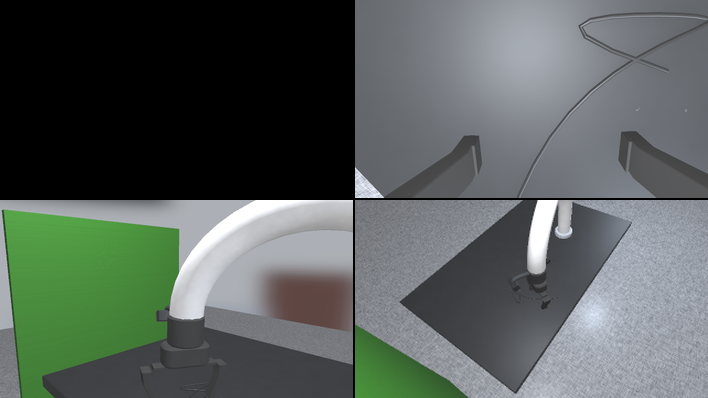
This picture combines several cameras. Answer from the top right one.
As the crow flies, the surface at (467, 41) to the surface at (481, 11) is 0.8 inches.
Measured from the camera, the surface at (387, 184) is 7.4 inches away.
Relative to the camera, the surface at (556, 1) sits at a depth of 5.6 inches.
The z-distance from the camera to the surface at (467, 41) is 5.9 inches.
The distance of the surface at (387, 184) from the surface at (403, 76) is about 3.6 inches.
